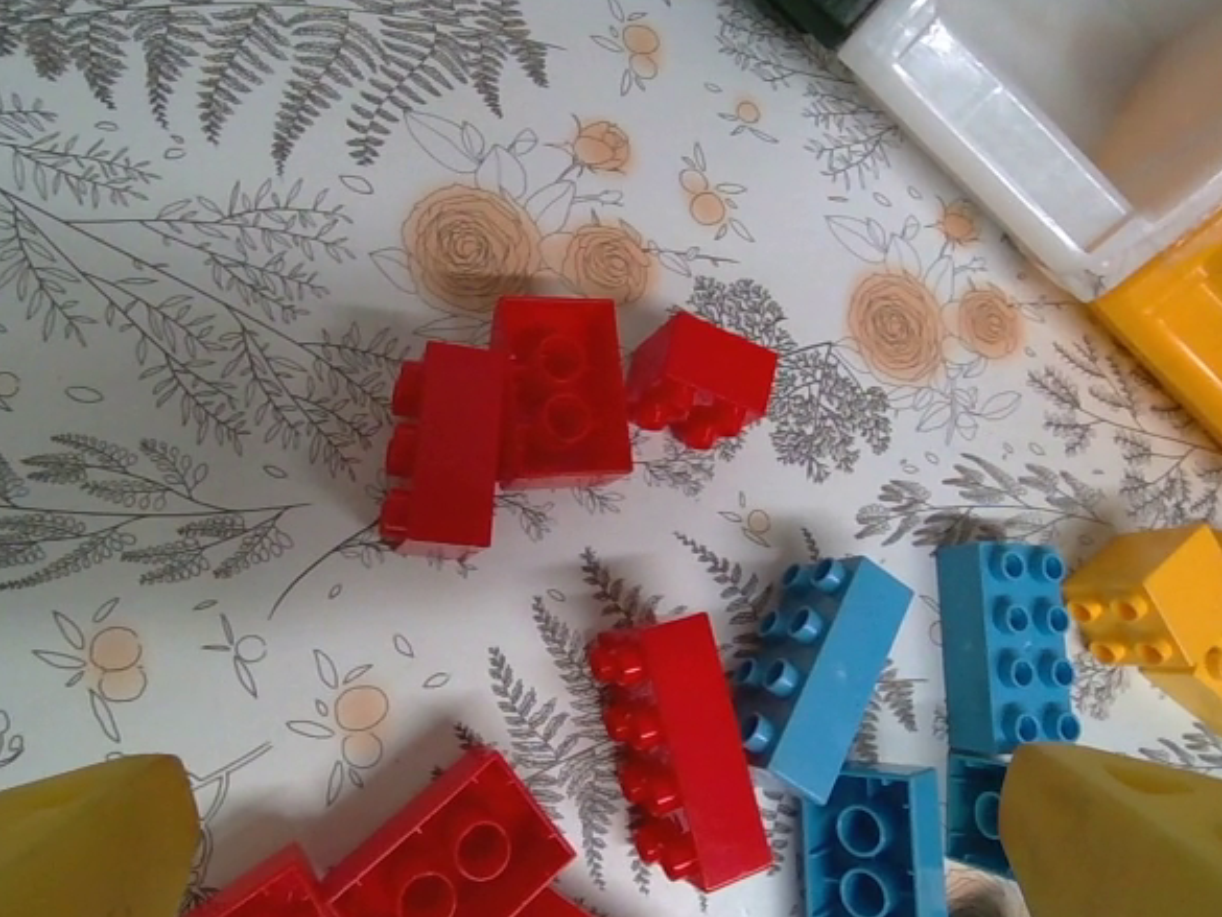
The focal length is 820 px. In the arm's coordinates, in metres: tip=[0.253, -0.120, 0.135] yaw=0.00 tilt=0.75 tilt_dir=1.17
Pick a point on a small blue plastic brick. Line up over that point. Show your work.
Small blue plastic brick: at (805, 690)
Going straight down, the gripper lands at: (431, 728)
Error right in the picture ≈ 0.090 m
Error up in the picture ≈ 0.009 m
Picture right, in the arm's axes = (cos(yaw), sin(yaw)) = (cos(0.00), sin(0.00)) = (1.000, 0.000)
Picture up, in the arm's axes = (-sin(yaw), cos(yaw)) = (0.000, 1.000)
Move = error right × picture right + error up × picture up = 0.090 × (1.000, 0.000) + 0.009 × (0.000, 1.000) = (0.090, 0.009) m
Goal = tip + move = (0.253, -0.120) + (0.090, 0.009) = (0.343, -0.111) m
Length of the move = √(0.090² + 0.009²) = 0.090 m
Already lined up (within 0.02 m)? 0.090 ≥ 0.02, so no
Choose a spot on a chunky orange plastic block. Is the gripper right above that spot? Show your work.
Chunky orange plastic block: at (1156, 596)
Going straight down, the gripper lands at: (431, 728)
Error right in the picture ≈ 0.220 m
Error up in the picture ≈ 0.035 m
Picture right, in the arm's axes = (cos(yaw), sin(yaw)) = (cos(0.00), sin(0.00)) = (1.000, 0.000)
Picture up, in the arm's axes = (-sin(yaw), cos(yaw)) = (0.000, 1.000)
Move = error right × picture right + error up × picture up = 0.220 × (1.000, 0.000) + 0.035 × (0.000, 1.000) = (0.220, 0.035) m
Goal = tip + move = (0.253, -0.120) + (0.220, 0.035) = (0.473, -0.085) m
Length of the move = √(0.220² + 0.035²) = 0.223 m
Lined up (within 0.02 m)? 0.223 ≥ 0.02, so no
